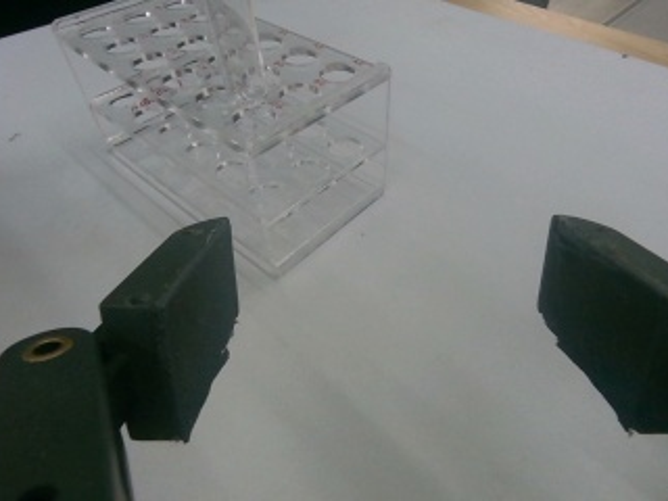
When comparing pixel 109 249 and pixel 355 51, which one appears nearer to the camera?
pixel 109 249

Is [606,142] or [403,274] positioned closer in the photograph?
[403,274]

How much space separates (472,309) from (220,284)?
13.3cm

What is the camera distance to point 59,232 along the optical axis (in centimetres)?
23.6

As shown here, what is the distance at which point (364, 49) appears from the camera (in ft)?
1.185

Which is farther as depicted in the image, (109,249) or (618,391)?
(109,249)

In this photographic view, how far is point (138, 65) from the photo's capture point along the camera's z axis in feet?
0.688

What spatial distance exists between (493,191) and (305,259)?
0.111m

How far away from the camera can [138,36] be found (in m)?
0.231

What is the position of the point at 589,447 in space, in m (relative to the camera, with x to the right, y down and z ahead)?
(0.091, 0.070, 0.155)

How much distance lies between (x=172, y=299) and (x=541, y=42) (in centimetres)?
39.2

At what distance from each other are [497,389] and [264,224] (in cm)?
11.4

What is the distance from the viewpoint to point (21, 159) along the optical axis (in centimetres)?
27.7

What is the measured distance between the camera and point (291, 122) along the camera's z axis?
0.558 ft

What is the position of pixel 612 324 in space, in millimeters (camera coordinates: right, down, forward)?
(49, 13, 77)

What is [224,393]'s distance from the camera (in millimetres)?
175

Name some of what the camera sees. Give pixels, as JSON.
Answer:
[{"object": "clear rack", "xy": [228, 115]}]

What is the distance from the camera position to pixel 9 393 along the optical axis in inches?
2.40
